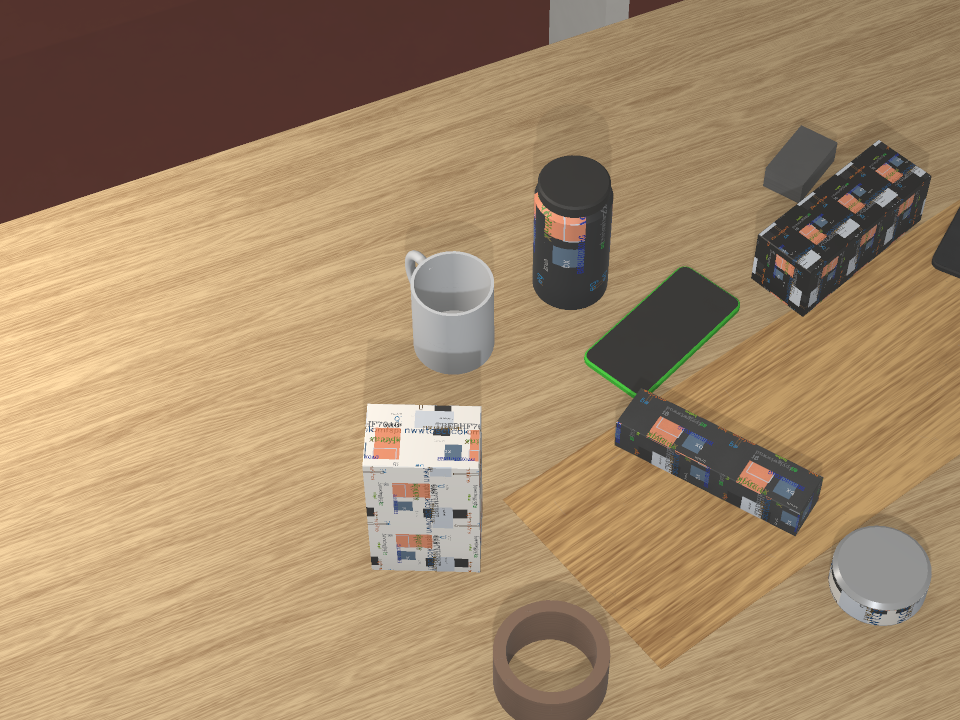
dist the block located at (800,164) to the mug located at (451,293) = 1.3 ft
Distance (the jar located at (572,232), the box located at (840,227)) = 0.9 ft
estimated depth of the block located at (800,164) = 6.8 ft
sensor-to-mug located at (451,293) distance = 6.4 ft
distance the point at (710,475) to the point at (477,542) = 0.7 ft
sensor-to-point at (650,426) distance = 6.1 ft
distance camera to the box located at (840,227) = 6.4 ft
